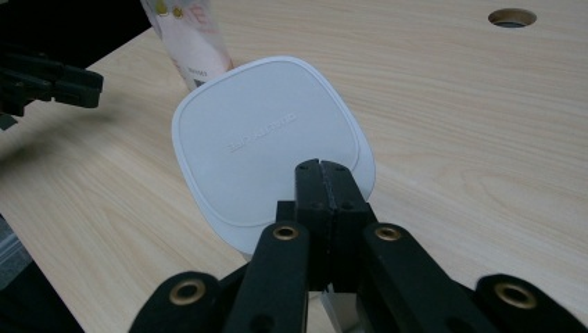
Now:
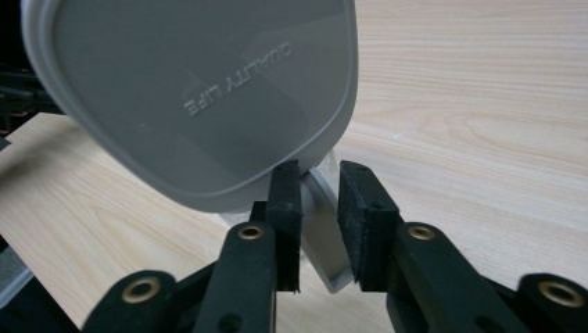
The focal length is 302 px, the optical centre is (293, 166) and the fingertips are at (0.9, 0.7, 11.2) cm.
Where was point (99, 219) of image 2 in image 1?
[110, 223]
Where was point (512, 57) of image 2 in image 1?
[530, 117]
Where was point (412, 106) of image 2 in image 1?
[430, 152]
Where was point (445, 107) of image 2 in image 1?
[462, 160]
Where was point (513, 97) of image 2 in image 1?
[528, 161]
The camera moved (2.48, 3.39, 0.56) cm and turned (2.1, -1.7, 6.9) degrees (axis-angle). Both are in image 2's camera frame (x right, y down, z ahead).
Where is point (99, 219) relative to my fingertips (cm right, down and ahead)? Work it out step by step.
In image 1: (110, 223)
Lens distortion: small
Without the rotation = (110, 223) rotated by (-2.1, 1.7, -6.9) degrees = (129, 254)
Disparity in y = 254 − 219 = 35 px
Pixels from centre = 254 − 166 = 88 px
Depth = (focal length × move down − pixels from centre × move ahead) / disparity = (302 × 3.39 − 88 × 0.56) / 35 = (1023.78 − 49.28) / 35 = 974.5 / 35 = 27.8 cm
Right of the camera ≈ -18.1 cm
Down from the camera ≈ 5.0 cm
From the fingertips = (right, down, depth) − fingertips = (-18.1, 5.0, 27.8) − (0.9, 0.7, 11.2) = (-19.0, 4.3, 16.6) cm
Between the fingers? no
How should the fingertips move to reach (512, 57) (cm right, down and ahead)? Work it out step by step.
In image 1: (530, 117)
Lens distortion: small
Without the rotation = (530, 117) rotated by (-2.1, 1.7, -6.9) degrees = (536, 98)
Disparity in y = 98 − 57 = 41 px
Pixels from centre = 98 − 166 = -68 px
Depth = (focal length × move down − pixels from centre × move ahead) / disparity = (302 × 3.39 − (-68) × 0.56) / 41 = (1023.78 − (-38.08)) / 41 = 1061.86 / 41 = 25.9 cm
Right of the camera ≈ 19.0 cm
Down from the camera ≈ -9.4 cm
From the fingertips = (right, down, depth) − fingertips = (19.0, -9.4, 25.9) − (0.9, 0.7, 11.2) = (18.1, -10.1, 14.7) cm
Between the fingers? no
